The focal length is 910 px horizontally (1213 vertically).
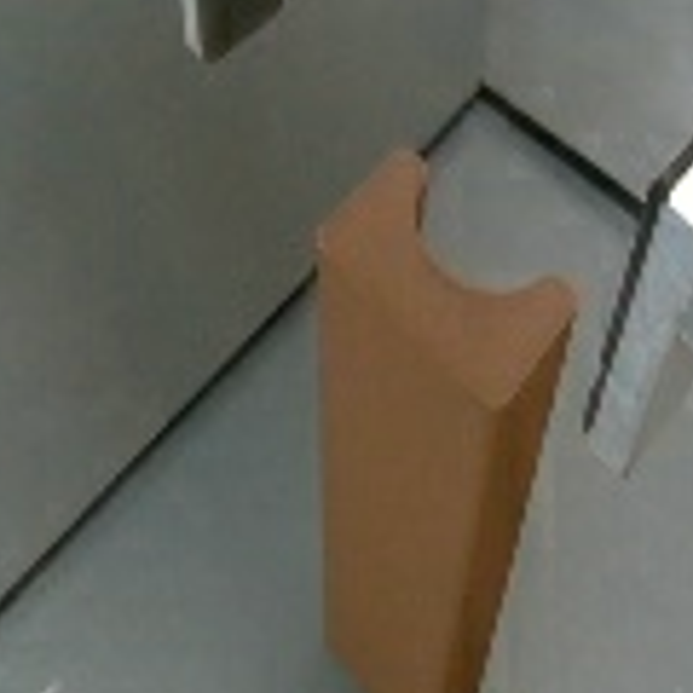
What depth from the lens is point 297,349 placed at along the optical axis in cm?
36.2

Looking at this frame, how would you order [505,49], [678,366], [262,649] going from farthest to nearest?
[505,49], [262,649], [678,366]

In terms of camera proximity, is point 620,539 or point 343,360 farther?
point 620,539

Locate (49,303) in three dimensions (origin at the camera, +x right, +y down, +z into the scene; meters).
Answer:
(-0.102, -0.011, 0.311)

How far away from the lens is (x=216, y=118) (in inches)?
13.60

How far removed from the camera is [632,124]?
39.2 cm

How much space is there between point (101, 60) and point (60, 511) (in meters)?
0.119

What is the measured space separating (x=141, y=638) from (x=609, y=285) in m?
0.216

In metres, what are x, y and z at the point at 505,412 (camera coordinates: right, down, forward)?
(0.030, 0.009, 0.169)

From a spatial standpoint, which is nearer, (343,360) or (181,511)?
(343,360)

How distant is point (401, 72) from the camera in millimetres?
396

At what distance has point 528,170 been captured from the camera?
41.1 centimetres

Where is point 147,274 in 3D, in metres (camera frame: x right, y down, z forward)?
(-0.072, -0.020, 0.331)

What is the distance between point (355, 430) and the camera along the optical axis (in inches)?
8.36

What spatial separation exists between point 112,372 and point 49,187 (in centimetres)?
5.3

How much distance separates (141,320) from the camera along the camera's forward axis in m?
0.329

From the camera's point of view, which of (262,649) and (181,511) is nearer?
(262,649)

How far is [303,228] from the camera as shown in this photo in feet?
1.208

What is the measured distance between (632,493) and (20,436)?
0.716 feet

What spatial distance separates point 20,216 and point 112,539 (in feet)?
0.296

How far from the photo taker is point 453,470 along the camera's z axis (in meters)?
0.188

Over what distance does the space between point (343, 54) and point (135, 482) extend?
15.6 centimetres

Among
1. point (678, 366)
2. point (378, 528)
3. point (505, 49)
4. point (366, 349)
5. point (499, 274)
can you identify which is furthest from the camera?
point (505, 49)
